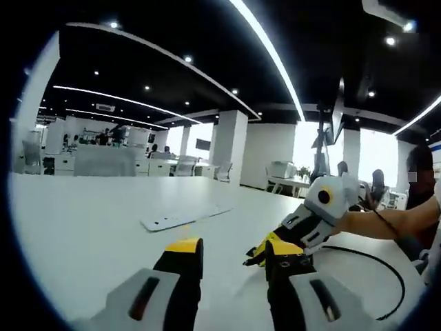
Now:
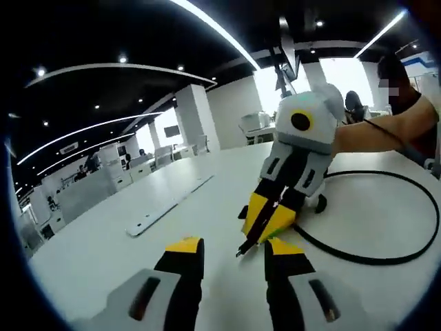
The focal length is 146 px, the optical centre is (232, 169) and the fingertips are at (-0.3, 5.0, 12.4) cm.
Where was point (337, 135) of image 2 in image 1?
[346, 216]
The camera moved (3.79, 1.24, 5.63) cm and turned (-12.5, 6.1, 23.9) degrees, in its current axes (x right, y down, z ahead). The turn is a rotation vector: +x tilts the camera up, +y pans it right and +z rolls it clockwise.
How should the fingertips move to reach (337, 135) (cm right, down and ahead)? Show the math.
In image 1: (346, 216)
Lens distortion: too large to triangulate
Depth by eye ≈ 19.3 cm
Right of the camera ≈ 17.8 cm
Down from the camera ≈ -5.7 cm
From the fingertips = (right, down, depth) − fingertips = (17.8, -5.7, 19.3) − (-0.3, 5.0, 12.4) = (18.1, -10.7, 6.9) cm
Between the fingers? no
